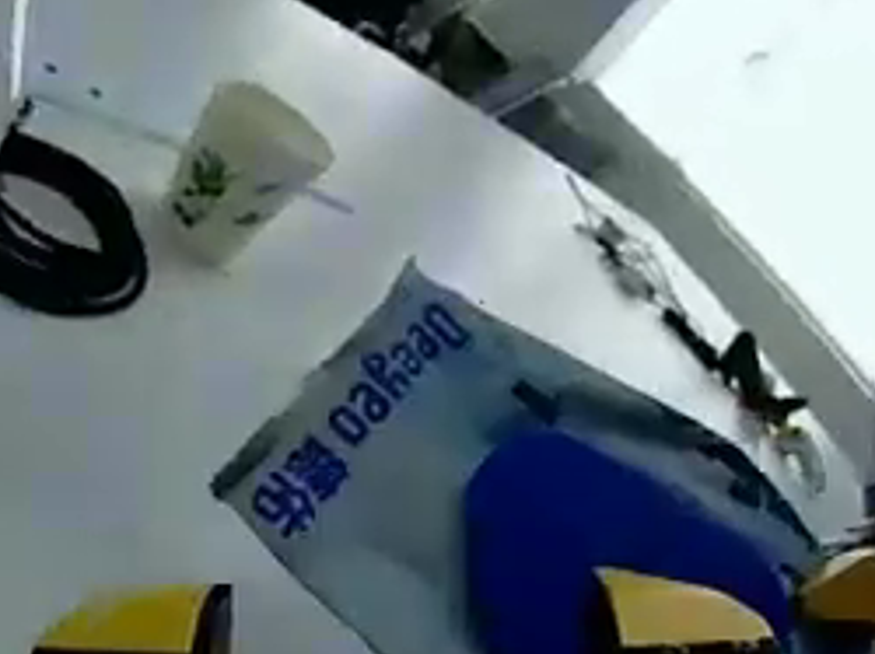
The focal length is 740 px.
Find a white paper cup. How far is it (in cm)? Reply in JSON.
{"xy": [253, 159], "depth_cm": 35.8}
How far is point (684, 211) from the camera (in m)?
2.470
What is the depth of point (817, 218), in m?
2.215
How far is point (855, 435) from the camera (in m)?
1.960
